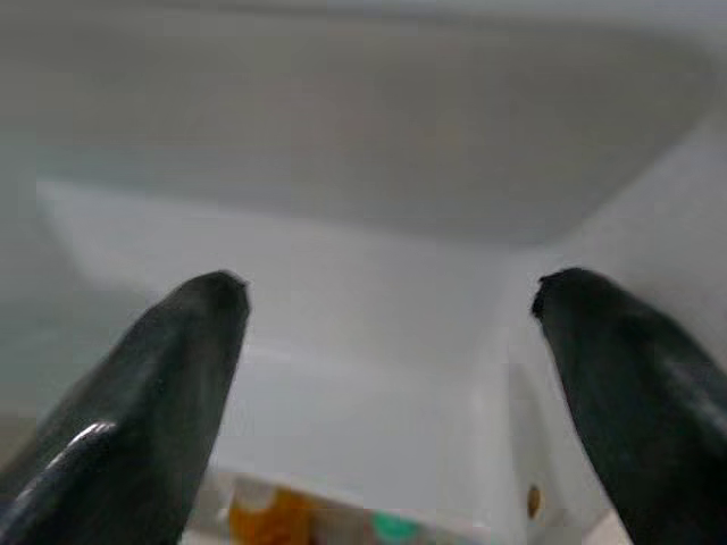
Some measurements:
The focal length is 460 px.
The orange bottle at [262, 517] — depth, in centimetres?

about 35.0 cm

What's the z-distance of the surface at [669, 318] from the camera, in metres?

about 0.068 m

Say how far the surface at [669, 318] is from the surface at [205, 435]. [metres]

about 0.074 m

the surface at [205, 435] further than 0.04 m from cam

yep

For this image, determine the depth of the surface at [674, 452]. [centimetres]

about 6.1 cm

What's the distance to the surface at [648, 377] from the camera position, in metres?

about 0.064 m

